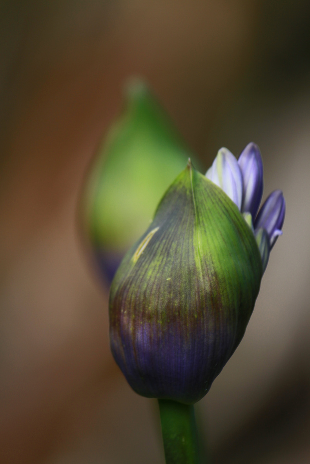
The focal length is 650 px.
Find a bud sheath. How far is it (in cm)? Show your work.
Location: (184, 293)
Edge pixels: (158, 397), (214, 184)
Apparent size = √((214 - 158)² + (397 - 184)²) = 220 px
Physical size ≈ 4.1 cm
Distance = focal length · physical size / apparent size = 650 · 4.1 / 220 = 12.1 cm
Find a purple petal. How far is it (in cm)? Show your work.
Location: (252, 178)
Edge pixels: (251, 143), (252, 217)
Apparent size = √((252 - 251)² + (217 - 143)²) = 74 px
Physical size ≈ 1.6 cm
Distance = focal length · physical size / apparent size = 650 · 1.6 / 74 = 14.1 cm
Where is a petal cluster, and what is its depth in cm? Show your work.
Location: (250, 194)
Edge pixels: (224, 148), (274, 243)
Apparent size = √((274 - 224)² + (243 - 148)²) = 107 px
Physical size ≈ 2.3 cm
Distance = focal length · physical size / apparent size = 650 · 2.3 / 107 = 14.0 cm
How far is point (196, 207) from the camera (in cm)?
12.0
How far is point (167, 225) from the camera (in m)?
0.122
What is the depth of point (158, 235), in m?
0.122
